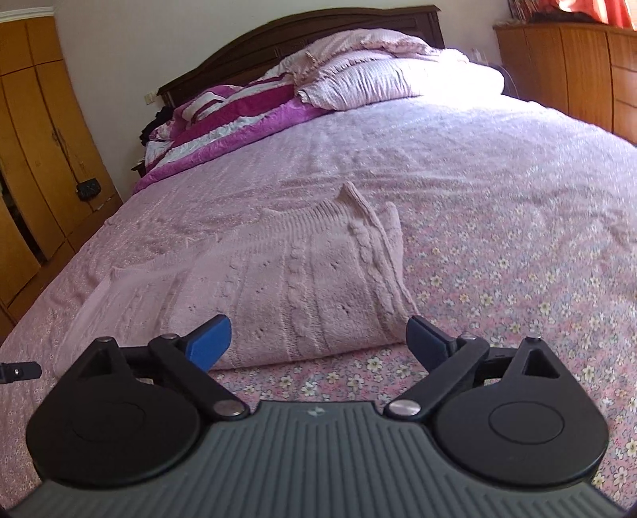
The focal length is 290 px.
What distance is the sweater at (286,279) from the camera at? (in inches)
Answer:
roughly 11.3 inches
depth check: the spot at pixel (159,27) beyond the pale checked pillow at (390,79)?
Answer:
yes
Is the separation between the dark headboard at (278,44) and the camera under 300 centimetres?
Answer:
yes
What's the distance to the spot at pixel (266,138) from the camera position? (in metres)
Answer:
roughly 1.183 metres
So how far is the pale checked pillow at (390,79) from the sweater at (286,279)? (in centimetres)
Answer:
roughly 115.2 centimetres
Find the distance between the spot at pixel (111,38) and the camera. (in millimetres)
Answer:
roughly 1562 millimetres
